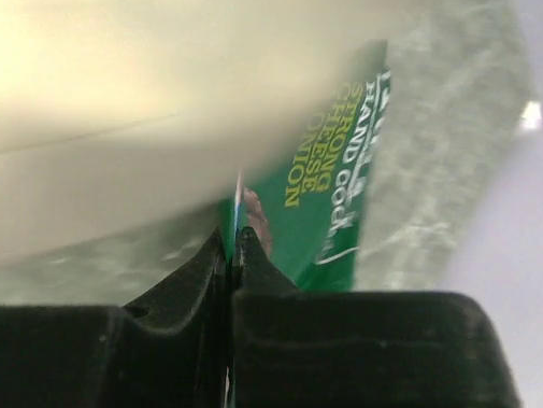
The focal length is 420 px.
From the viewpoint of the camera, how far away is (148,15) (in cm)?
20.3

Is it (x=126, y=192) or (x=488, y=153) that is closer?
(x=126, y=192)

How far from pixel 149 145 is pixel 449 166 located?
0.313 meters

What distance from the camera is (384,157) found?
0.351 m

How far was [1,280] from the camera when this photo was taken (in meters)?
0.189

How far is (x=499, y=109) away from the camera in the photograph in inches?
18.19

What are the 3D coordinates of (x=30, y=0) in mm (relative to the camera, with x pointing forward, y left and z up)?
(170, 103, 87)

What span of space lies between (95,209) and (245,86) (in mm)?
111

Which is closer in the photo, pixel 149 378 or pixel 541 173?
pixel 149 378

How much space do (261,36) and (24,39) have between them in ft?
0.425

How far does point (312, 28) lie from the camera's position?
27.2 centimetres

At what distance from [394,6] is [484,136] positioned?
205 mm

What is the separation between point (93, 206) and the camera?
0.208 m

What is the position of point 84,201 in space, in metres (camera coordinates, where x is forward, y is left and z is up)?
(0.204, 0.092, 0.001)

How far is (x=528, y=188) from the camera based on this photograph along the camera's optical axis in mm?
505

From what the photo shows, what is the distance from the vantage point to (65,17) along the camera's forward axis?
18.0 cm

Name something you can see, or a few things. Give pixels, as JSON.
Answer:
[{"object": "green snack packet", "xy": [330, 185]}]

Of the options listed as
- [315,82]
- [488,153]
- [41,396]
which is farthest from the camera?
[488,153]
